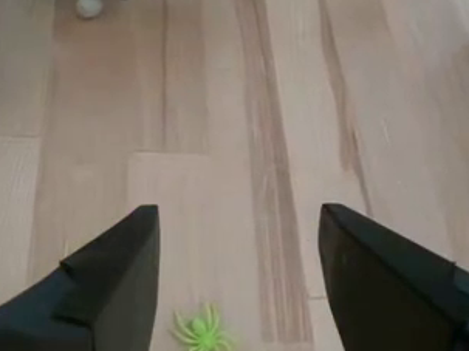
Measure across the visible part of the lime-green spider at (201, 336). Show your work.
Actual span ~ 2.3 cm
Endpoints: (182, 346), (223, 327)
Span in the image = sqrt((223 - 182)**2 + (346 - 327)**2) = 45 px
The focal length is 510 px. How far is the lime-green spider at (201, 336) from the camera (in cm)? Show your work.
Depth = focal length * actual span / span in the image = 510 * 2.3 / 45 = 26.1 cm
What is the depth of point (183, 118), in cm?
30.9
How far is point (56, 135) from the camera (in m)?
0.289
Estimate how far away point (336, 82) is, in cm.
34.1
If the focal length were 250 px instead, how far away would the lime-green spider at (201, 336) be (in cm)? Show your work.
Depth = focal length * actual span / span in the image = 250 * 2.3 / 45 = 12.8 cm
